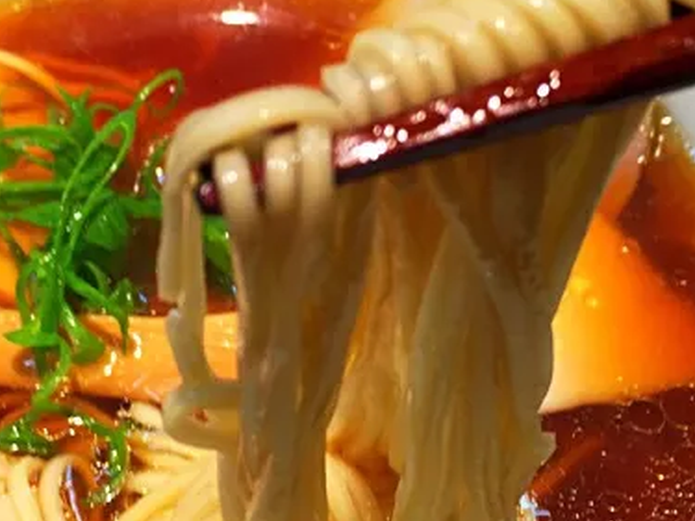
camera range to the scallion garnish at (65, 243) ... 31.5 centimeters.
